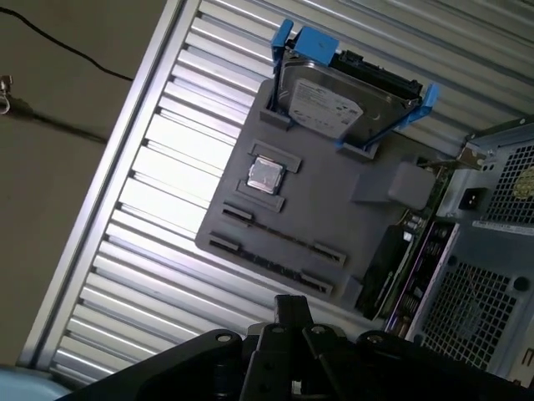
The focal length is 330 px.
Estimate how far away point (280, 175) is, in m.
0.359
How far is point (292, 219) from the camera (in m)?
0.369
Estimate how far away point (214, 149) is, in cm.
37.5
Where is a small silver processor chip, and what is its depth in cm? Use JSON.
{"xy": [265, 173], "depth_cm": 35.8}
